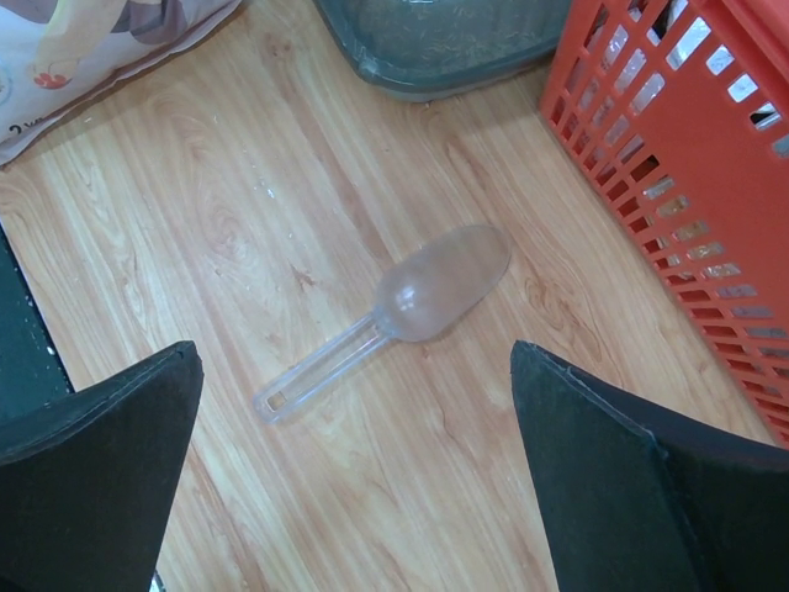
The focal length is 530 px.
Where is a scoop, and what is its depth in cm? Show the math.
Position in the image: (439, 283)
Edge pixels: (258, 411), (505, 238)
Apparent span = sqrt((505 - 258)^2 + (411 - 238)^2) = 302 px
Physical span: about 23.5 cm
Distance from the camera = focal length * physical span / apparent span = 530 * 23.5 / 302 = 41.2 cm
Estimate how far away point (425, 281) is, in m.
0.393
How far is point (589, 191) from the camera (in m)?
0.418
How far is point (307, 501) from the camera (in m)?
0.404
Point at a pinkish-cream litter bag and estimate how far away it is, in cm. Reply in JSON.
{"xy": [6, 58], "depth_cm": 36.5}
